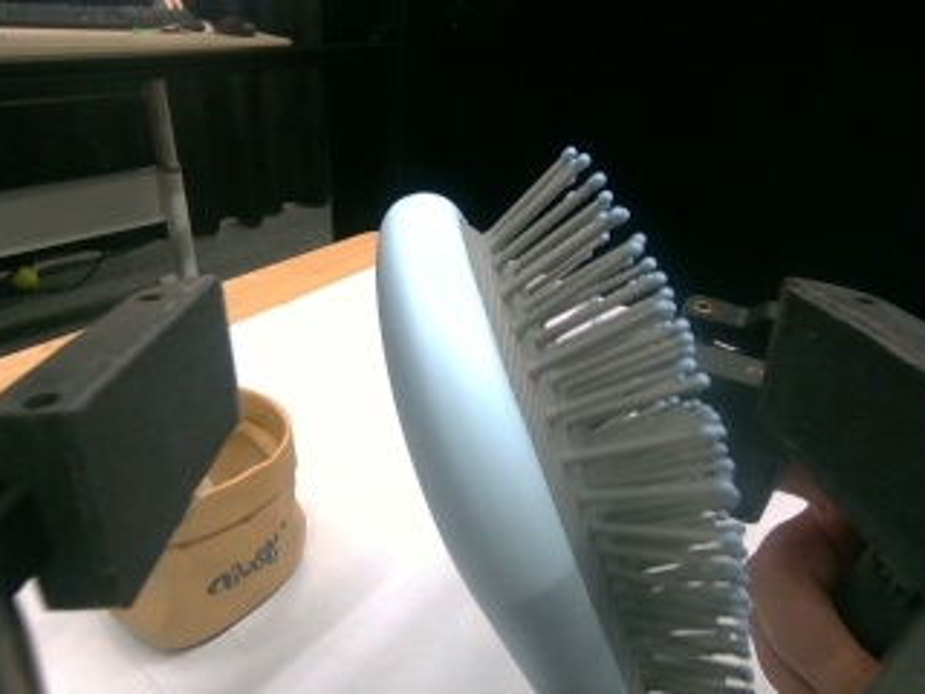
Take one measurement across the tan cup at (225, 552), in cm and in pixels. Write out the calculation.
Real size ≈ 9.8 cm
Opposite edges: (169, 650), (293, 438)
Apparent size = √((293 − 169)² + (650 − 438)²) = 246 px
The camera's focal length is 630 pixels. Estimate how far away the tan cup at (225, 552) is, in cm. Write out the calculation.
Depth = focal length × real size ÷ apparent size = 630 × 9.8 ÷ 246 = 25.1 cm
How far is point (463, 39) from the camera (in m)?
1.42
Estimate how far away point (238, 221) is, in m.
2.33
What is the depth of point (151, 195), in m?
1.70
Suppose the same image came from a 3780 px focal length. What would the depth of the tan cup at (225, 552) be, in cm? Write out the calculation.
Depth = focal length × real size ÷ apparent size = 3780 × 9.8 ÷ 246 = 150.6 cm
